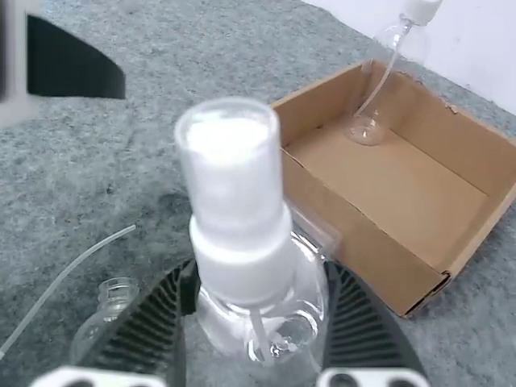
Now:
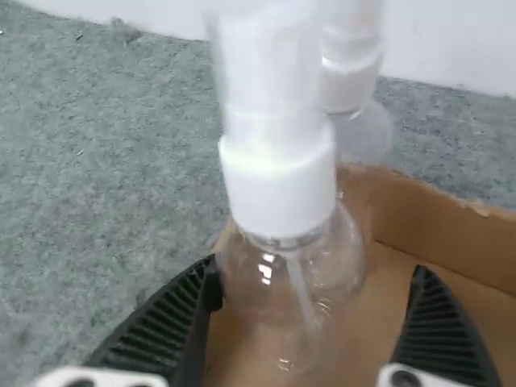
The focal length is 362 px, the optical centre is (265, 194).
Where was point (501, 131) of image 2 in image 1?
[482, 115]
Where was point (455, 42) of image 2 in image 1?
[474, 56]
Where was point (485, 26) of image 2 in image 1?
[494, 51]
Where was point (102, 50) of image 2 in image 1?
out of view
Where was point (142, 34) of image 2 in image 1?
out of view
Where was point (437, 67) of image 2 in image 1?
[458, 69]
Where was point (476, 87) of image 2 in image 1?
[477, 90]
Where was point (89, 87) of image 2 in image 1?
out of view
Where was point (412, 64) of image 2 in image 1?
[444, 63]
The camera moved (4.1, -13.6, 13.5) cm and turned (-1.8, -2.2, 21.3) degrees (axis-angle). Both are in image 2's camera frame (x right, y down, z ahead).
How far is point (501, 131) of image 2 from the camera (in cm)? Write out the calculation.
In image 1: (482, 115)
Lens distortion: small
Corrected for the turn = (482, 115) rotated by (1.8, 2.2, -21.3) degrees = (456, 23)
Disparity in y = 23 - 131 = -108 px
Pixels from centre = 23 - 194 = -171 px
Depth = (focal length * move down - pixels from centre * move ahead) / disparity = (362 * (-13.6) - (-171) * 13.5) / (-108) = (-4923.2 - (-2308.5)) / (-108) = -2614.7 / (-108) = 24.2 cm
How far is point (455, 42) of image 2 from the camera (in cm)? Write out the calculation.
In image 1: (474, 56)
Lens distortion: small
Corrected for the turn = (474, 56) rotated by (1.8, 2.2, -21.3) degrees = (427, -32)
Disparity in y = -32 - 42 = -74 px
Pixels from centre = -32 - 194 = -226 px
Depth = (focal length * move down - pixels from centre * move ahead) / disparity = (362 * (-13.6) - (-226) * 13.5) / (-74) = (-4923.2 - (-3051)) / (-74) = -1872.2 / (-74) = 25.3 cm
